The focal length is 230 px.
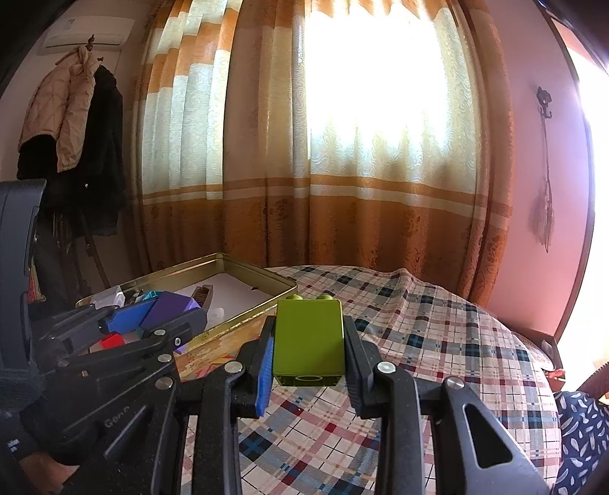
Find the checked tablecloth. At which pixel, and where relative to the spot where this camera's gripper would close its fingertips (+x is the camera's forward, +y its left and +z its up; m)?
[437,335], offset (0.141, -0.174, -0.062)

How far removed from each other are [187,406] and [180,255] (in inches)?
48.67

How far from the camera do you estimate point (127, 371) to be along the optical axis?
69 millimetres

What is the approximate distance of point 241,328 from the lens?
23.3cm

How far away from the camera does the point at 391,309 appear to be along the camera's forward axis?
0.335 metres

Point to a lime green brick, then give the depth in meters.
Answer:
(309,338), 0.099 meters

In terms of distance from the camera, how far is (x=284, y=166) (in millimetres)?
754

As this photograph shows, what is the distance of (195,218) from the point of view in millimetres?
996

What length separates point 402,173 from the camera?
1.965 ft

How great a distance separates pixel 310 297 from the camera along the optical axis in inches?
14.89

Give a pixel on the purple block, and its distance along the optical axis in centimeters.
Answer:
(167, 306), 14.7 centimeters

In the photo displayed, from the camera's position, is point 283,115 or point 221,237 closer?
point 283,115

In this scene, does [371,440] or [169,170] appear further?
[169,170]

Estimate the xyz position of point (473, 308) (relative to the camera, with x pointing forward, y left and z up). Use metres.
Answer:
(0.307, -0.271, -0.075)

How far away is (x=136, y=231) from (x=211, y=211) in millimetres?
822

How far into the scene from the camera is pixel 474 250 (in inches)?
19.97

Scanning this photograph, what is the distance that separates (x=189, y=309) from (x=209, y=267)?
27.4cm

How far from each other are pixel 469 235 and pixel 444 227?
0.282 ft

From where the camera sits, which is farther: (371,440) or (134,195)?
(134,195)

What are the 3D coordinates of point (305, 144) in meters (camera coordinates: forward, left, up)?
(0.675, 0.005, 0.372)

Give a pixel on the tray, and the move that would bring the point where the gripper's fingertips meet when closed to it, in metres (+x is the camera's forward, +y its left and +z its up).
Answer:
(247, 267), offset (0.251, 0.100, 0.029)
